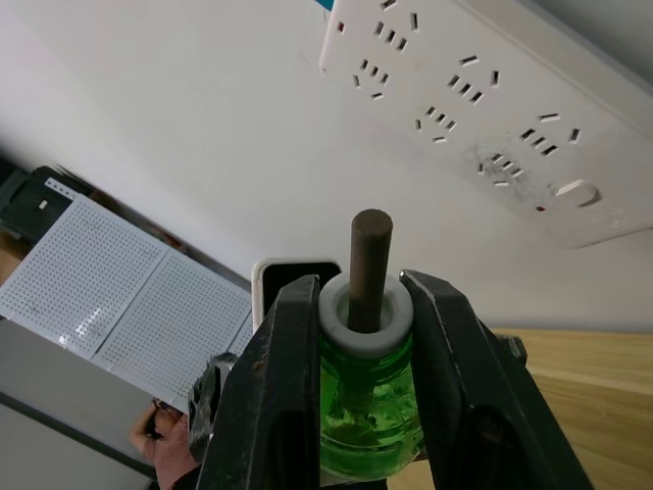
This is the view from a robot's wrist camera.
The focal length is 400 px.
**Question:** Which object lies further away from the lens, pixel <101, 352> or pixel <421, 376>?
A: pixel <421, 376>
B: pixel <101, 352>
**Answer:** B: pixel <101, 352>

**Question:** In terms of distance to the camera, which is greater: pixel <470, 25> or pixel <362, 238>?
A: pixel <470, 25>
B: pixel <362, 238>
**Answer:** A: pixel <470, 25>

**Question:** How far back from pixel <359, 330> is pixel <490, 21> along the optical axis?
A: 9.8 cm
B: 6.3 cm
C: 2.6 cm
D: 4.1 cm
**Answer:** B: 6.3 cm

**Question:** How far off is pixel <470, 25> from pixel <359, 330>?
A: 13.4 cm
B: 24.6 cm
**Answer:** A: 13.4 cm

**Question:** i need the depth for pixel <541, 136>
A: 10.6 cm
B: 17.6 cm
**Answer:** B: 17.6 cm

